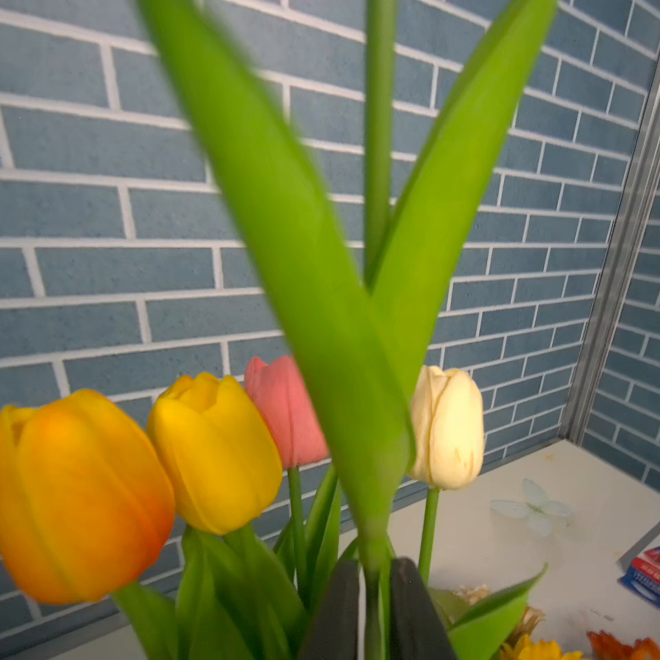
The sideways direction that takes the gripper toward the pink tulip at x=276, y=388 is left.
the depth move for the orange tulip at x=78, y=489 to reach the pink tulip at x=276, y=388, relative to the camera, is farther
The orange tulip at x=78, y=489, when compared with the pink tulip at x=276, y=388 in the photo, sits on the left.
